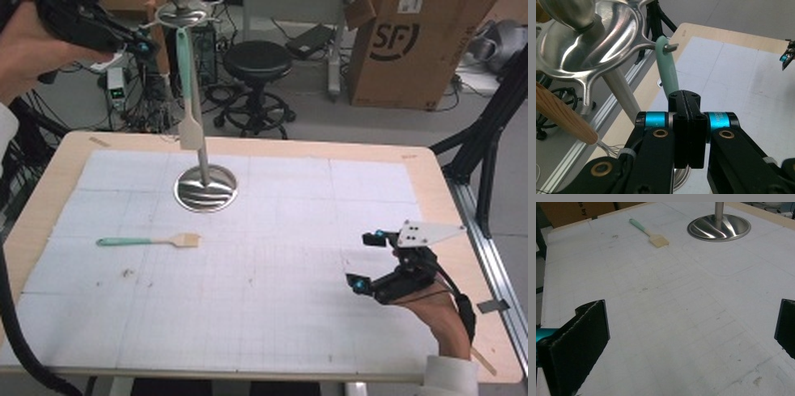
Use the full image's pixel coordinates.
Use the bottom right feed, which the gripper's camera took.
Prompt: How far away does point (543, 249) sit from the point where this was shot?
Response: 17.7 inches or so.

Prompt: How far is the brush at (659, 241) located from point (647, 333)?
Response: Close to 9.5 inches.

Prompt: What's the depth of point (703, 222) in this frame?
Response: I'd say 16.7 inches.

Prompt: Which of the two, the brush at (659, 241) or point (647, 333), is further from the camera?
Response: Probably the brush at (659, 241).

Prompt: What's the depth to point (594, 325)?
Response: That's 3.2 inches.

